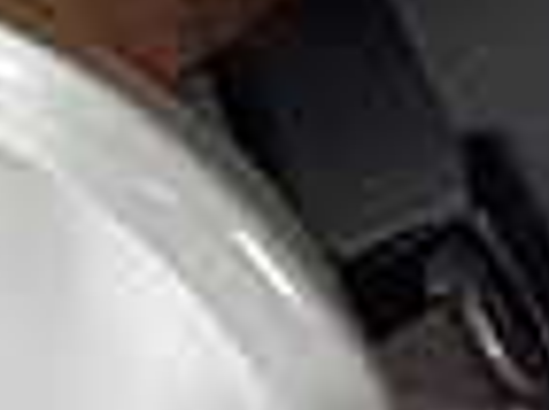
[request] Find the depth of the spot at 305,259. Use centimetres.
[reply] Around 10.9 cm.
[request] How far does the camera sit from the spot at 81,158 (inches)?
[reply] 4.0 in.
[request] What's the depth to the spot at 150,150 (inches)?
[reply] Its depth is about 4.0 in.
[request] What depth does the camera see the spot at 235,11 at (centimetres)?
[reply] I'd estimate 92.6 cm.
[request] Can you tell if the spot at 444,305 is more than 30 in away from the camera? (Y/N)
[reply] N
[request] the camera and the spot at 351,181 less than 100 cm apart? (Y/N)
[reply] Y
